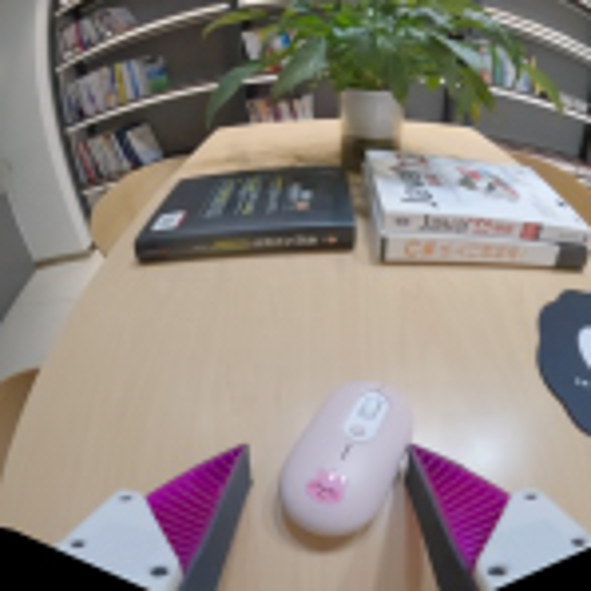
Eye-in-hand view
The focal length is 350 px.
Measured from the camera, is the surface at x=216, y=410 farther than the surface at x=33, y=315?
no

Measured from the camera, is the surface at x=200, y=188 farther than the surface at x=192, y=113?
no

Measured from the camera, is the surface at x=450, y=152 farther than the surface at x=331, y=351?
yes

Please report the distance between the lens and the surface at x=561, y=243. Roughly is fine. Write numbers in words.
thirty centimetres

Work out how far the surface at x=216, y=410 is from the surface at x=200, y=188. Roughly is fine. Write numbers in words.
thirty-three centimetres

In the actual world, the surface at x=331, y=351 is how far from the surface at x=33, y=315? Roughly is fine. Write numbers in words.
two hundred fifteen centimetres

